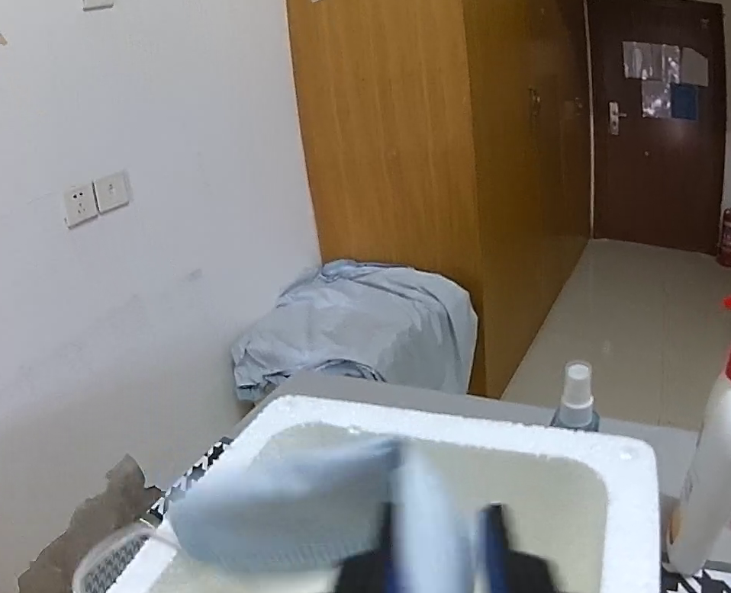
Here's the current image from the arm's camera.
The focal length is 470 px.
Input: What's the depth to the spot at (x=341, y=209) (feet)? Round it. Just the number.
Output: 5
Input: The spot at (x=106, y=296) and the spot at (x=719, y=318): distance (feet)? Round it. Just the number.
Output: 9
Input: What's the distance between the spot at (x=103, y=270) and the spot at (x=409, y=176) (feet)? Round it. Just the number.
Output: 3
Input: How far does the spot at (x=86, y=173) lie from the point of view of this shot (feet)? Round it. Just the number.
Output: 3
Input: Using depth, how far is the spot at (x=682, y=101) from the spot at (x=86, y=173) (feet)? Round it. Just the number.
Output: 12
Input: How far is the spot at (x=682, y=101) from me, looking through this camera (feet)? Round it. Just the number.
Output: 9
